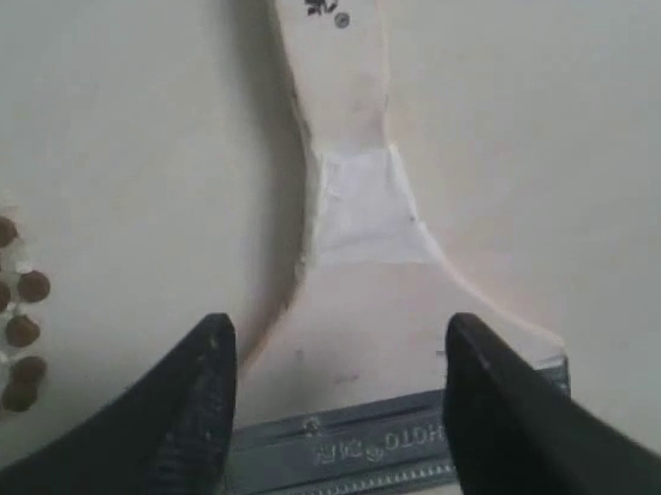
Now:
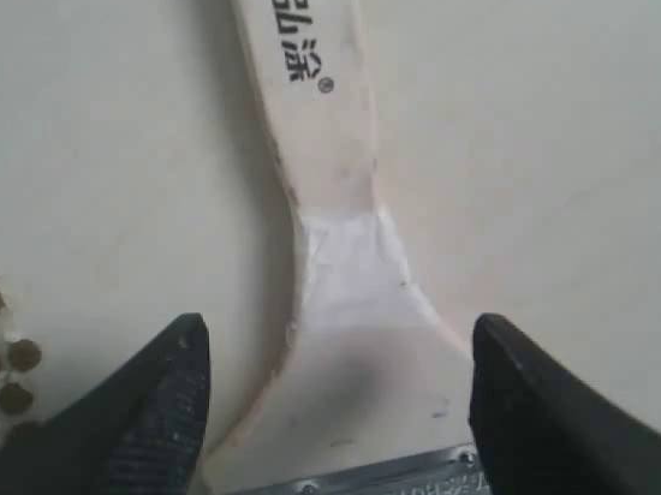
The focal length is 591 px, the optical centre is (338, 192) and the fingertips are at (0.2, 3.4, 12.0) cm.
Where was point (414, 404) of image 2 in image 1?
[417, 340]
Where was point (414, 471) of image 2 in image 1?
[416, 409]
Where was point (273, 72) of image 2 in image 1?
[292, 6]
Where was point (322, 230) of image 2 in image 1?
[334, 163]
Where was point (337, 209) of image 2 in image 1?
[348, 143]
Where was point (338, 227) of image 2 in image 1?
[349, 161]
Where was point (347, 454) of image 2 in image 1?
[352, 391]
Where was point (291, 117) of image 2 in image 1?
[308, 51]
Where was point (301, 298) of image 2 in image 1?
[311, 231]
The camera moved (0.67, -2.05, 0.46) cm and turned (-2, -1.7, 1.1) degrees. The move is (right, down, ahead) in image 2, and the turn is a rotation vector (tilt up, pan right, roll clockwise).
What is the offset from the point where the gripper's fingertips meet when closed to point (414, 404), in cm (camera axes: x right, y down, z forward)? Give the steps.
Match in image 1: (417, 340)
Lens distortion: small
With the camera's turn undone = (417, 340) rotated by (2, 1.7, -1.1) degrees = (437, 317)
Disparity in y = 317 − 404 = -87 px
Pixels from centre = 317 − 192 = 125 px
Depth = (focal length × move down − pixels from centre × move ahead) / disparity = (591 × (-2.05) − 125 × 0.46) / (-87) = (-1211.55 − 57.5) / (-87) = -1269.05 / (-87) = 14.6 cm
Right of the camera = (x − centre x) × depth / focal length = (414 − 338) × 14.6 / 591 = 1.9 cm
Down from the camera = (y − centre y) × depth / focal length = (404 − 192) × 14.6 / 591 = 5.2 cm
Offset = (right, down, depth) − fingertips = (1.9, 5.2, 14.6) − (0.2, 3.4, 12.0) = (1.7, 1.8, 2.6) cm
Between the fingers? no
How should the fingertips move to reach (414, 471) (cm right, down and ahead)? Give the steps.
Match in image 1: (416, 409)
Lens distortion: small
With the camera's turn undone = (416, 409) rotated by (2, 1.7, -1.1) degrees = (437, 385)
Disparity in y = 385 − 471 = -86 px
Pixels from centre = 385 − 192 = 193 px
Depth = (focal length × move down − pixels from centre × move ahead) / disparity = (591 × (-2.05) − 193 × 0.46) / (-86) = (-1211.55 − 88.78) / (-86) = -1300.33 / (-86) = 15.1 cm
Right of the camera = (x − centre x) × depth / focal length = (414 − 338) × 15.1 / 591 = 1.9 cm
Down from the camera = (y − centre y) × depth / focal length = (471 − 192) × 15.1 / 591 = 7.1 cm
Offset = (right, down, depth) − fingertips = (1.9, 7.1, 15.1) − (0.2, 3.4, 12.0) = (1.7, 3.7, 3.1) cm
Between the fingers? no
